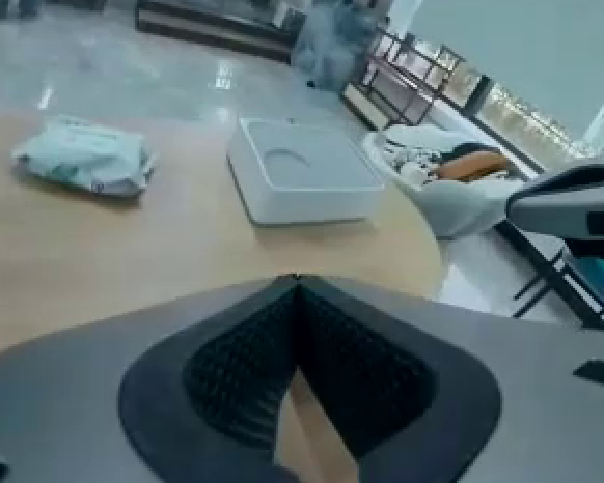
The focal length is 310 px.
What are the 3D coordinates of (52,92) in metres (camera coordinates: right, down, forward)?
(-1.178, -0.603, 1.100)

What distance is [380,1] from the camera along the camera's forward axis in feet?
7.070

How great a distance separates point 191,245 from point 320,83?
2417mm

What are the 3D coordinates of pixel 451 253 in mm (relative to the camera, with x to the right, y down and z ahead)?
(739, 92, 1542)

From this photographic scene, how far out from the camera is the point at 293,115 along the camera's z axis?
1.925m

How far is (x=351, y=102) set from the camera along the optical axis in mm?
2372

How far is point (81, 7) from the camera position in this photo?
5.687 feet

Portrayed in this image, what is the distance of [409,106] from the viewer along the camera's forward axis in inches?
85.32

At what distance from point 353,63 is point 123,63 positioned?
1842mm

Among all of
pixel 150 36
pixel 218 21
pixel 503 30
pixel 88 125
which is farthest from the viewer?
pixel 218 21

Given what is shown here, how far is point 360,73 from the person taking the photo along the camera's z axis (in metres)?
2.446

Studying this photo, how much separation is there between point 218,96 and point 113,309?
1684 millimetres

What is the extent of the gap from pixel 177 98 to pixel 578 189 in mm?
1750

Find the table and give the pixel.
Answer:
(1, 256)

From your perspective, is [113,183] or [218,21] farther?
[218,21]

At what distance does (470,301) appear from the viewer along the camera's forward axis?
4.420ft

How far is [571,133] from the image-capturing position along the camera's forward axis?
5.161 ft

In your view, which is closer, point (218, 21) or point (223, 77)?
point (223, 77)
